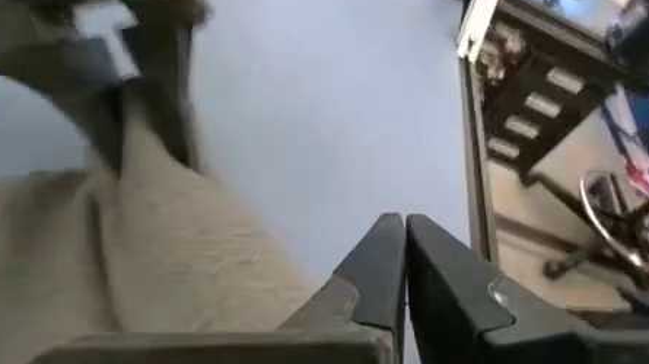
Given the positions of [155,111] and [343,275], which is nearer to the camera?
[343,275]

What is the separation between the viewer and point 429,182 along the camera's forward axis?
32.3cm

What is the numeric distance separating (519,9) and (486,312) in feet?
1.746

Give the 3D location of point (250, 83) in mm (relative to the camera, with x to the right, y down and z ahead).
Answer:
(-50, -67, 323)

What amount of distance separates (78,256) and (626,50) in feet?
2.049

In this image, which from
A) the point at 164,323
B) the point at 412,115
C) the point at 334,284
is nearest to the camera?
the point at 334,284

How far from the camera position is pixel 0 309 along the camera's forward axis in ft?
0.617

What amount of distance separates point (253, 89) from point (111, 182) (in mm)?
126

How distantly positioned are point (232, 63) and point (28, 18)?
185 mm

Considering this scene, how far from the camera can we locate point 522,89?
57.4cm

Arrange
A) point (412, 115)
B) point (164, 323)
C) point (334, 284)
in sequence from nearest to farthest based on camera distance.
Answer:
point (334, 284)
point (164, 323)
point (412, 115)

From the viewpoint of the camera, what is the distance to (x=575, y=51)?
0.530m

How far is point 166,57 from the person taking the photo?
0.179 m

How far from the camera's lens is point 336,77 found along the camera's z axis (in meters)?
0.365

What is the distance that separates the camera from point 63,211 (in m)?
0.217

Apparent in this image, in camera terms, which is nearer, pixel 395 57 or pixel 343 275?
pixel 343 275

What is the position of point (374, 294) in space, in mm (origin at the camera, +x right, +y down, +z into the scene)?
(7, 16, 68)

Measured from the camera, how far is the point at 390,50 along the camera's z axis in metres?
0.422

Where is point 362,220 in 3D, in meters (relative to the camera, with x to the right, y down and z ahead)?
(0.023, 0.022, 0.278)

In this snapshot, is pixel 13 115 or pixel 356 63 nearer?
pixel 13 115

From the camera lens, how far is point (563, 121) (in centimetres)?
60.1

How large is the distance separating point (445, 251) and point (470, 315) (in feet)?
0.072

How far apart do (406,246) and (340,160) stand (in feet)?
0.715
